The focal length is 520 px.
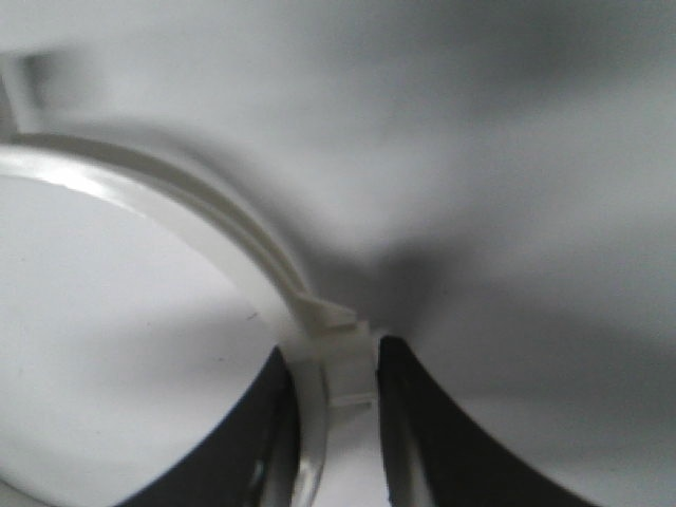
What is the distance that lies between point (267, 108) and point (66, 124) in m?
0.045

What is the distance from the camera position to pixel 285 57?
11.2 cm

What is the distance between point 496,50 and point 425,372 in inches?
2.65

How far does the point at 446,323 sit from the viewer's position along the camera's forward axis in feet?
0.418

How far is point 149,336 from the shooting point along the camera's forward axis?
13.4cm

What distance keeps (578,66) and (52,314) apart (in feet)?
0.451

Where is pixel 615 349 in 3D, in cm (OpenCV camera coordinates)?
(6.8, 2.6, 12.7)

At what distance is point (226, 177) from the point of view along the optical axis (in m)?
0.120

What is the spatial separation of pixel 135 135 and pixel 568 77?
0.312ft

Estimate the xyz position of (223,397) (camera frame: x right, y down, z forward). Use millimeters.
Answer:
(-29, 41, 138)

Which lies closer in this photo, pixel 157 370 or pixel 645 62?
pixel 645 62

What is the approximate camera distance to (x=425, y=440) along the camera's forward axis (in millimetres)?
75

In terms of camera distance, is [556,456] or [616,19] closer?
[616,19]

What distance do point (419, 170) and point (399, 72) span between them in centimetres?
2.2

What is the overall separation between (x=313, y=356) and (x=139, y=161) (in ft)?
0.192

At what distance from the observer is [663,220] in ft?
0.383

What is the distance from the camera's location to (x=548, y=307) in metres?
0.126

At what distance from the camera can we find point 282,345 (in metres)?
0.104

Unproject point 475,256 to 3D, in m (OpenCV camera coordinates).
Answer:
(0.033, 0.003, 0.122)

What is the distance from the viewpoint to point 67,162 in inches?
3.94

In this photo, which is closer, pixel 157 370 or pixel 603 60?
pixel 603 60
